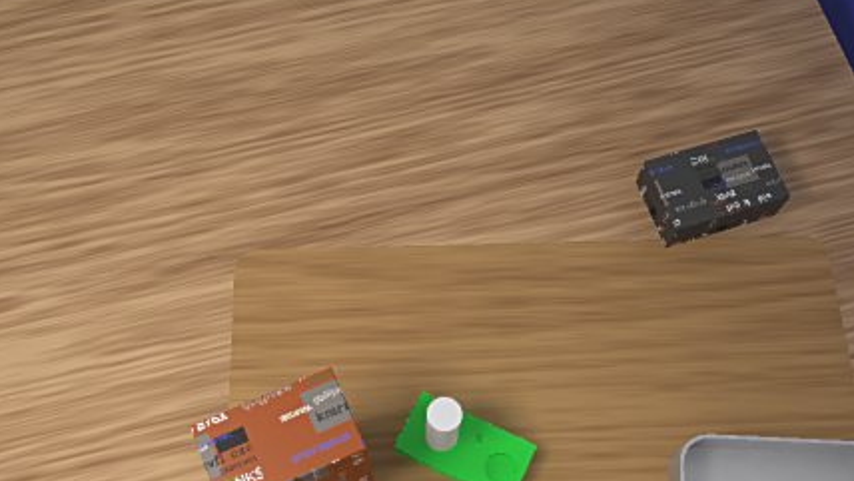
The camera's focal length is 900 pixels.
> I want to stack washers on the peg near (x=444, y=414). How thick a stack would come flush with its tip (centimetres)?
6.3
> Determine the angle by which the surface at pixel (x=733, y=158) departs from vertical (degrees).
90
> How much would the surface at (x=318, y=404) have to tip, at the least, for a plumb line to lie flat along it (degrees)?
90
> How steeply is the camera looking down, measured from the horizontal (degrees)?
64
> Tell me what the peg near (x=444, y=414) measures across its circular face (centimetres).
2.4
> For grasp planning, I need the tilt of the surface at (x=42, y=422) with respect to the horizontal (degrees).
0
